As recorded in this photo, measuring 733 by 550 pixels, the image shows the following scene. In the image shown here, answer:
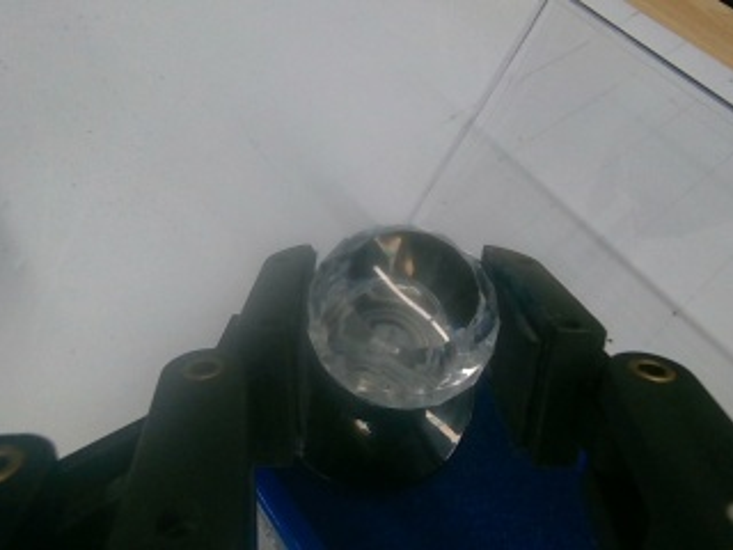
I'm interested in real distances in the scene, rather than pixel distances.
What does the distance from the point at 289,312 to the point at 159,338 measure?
0.315 feet

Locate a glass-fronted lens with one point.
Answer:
(399, 315)

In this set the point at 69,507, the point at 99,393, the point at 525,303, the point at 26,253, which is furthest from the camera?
the point at 26,253

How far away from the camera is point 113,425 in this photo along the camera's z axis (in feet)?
0.476

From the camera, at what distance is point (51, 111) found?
0.662 feet

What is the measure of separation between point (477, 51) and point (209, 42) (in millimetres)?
131

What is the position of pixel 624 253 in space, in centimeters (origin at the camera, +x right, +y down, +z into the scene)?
(10.1, -0.9, 19.7)

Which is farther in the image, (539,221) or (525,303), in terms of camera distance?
(539,221)

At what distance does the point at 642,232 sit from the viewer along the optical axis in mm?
203

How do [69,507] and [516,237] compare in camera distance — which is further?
[516,237]

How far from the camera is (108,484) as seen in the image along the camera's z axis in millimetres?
63

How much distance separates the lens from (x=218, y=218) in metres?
0.184

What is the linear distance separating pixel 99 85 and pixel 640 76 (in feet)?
0.848

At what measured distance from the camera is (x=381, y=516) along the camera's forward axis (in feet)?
0.421

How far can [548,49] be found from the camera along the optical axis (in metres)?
0.257

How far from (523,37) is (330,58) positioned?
0.340ft

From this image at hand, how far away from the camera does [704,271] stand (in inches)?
7.72

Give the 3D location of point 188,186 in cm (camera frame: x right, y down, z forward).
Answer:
(-6.8, -3.4, 19.0)
